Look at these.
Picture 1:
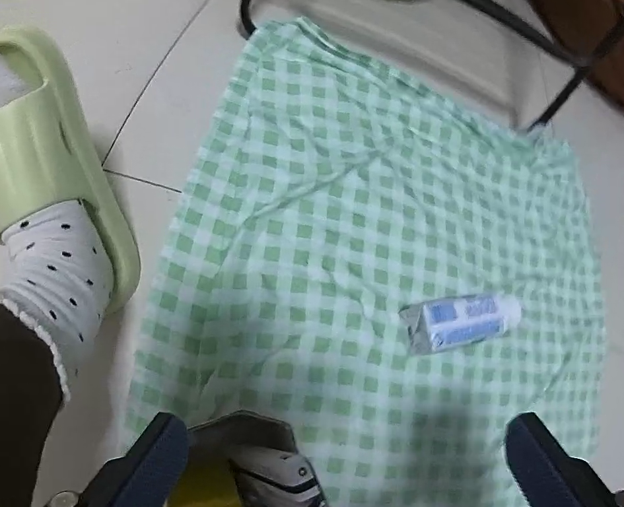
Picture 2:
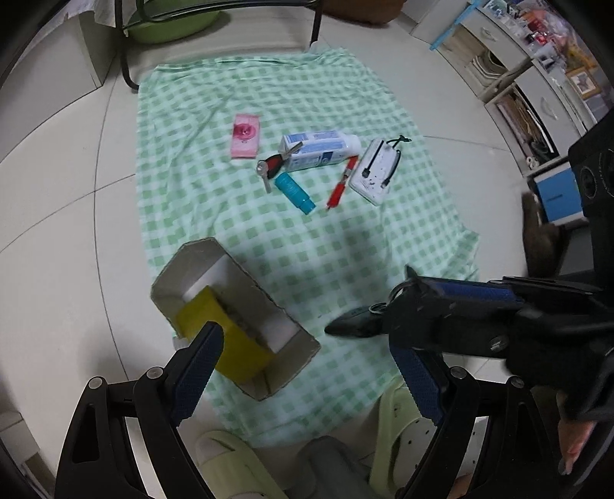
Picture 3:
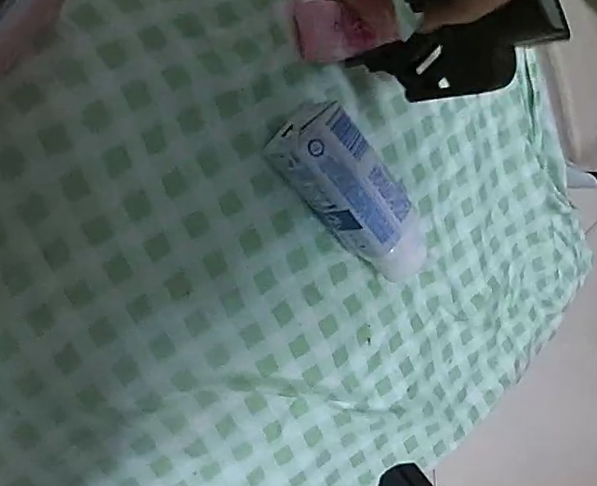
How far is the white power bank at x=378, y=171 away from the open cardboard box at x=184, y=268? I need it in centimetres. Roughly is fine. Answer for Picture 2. 34 centimetres
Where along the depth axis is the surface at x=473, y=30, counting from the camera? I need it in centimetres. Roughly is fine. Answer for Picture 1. 62 centimetres
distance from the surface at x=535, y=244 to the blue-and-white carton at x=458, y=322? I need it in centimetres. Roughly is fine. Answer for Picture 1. 22 centimetres
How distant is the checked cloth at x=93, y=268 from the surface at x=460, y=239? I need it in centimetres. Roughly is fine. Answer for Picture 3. 31 centimetres
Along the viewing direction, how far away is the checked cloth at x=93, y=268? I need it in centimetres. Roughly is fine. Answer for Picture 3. 27 centimetres
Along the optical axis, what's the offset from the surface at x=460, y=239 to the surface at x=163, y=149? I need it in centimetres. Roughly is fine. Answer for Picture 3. -15 centimetres
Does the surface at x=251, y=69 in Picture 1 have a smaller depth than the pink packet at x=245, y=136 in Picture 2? Nope
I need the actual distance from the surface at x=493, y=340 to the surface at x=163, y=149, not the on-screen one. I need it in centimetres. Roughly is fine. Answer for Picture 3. 37 centimetres
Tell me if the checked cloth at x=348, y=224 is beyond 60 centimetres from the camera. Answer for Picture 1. Nope
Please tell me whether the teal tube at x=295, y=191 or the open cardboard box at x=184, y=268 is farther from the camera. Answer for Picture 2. The teal tube
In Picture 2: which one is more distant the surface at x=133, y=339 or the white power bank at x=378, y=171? The white power bank at x=378, y=171
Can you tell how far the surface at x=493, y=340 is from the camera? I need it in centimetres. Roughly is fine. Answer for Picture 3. 48 centimetres
